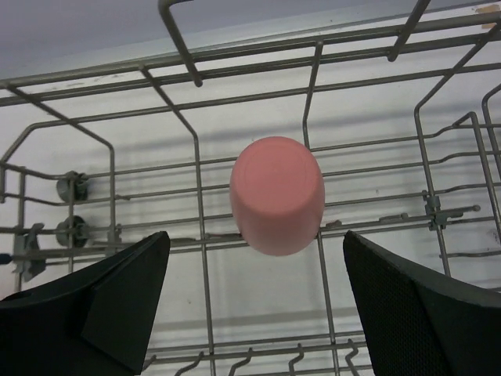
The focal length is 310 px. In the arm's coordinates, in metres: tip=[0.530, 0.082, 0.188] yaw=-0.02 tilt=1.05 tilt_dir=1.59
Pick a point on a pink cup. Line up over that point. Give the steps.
Pink cup: pixel (277, 191)
Going straight down, the gripper lands at: (261, 234)
Offset right in the image ~ 0.012 m
Offset up in the image ~ 0.024 m
Image right, in the arm's axes = (cos(yaw), sin(yaw)) = (cos(-0.02), sin(-0.02)) = (1.000, -0.020)
Image up, in the arm's axes = (-sin(yaw), cos(yaw)) = (0.020, 1.000)
Move = offset right * image right + offset up * image up = 0.012 * (1.000, -0.020) + 0.024 * (0.020, 1.000) = (0.012, 0.024) m
New position = tip + move = (0.530, 0.082) + (0.012, 0.024) = (0.542, 0.106) m
Length of the move = sqrt(0.012**2 + 0.024**2) = 0.027 m
Lined up before the move (within 0.02 m)? 0.027 >= 0.02, so no
